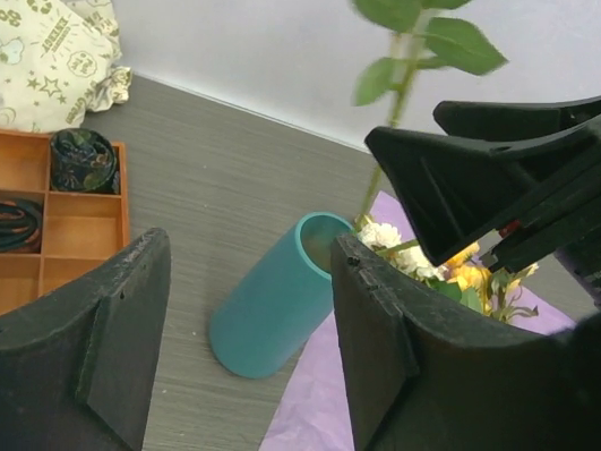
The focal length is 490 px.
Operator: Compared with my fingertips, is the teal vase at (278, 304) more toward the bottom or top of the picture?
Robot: bottom
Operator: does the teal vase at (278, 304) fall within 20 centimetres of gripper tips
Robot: no
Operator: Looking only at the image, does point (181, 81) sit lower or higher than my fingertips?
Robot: higher
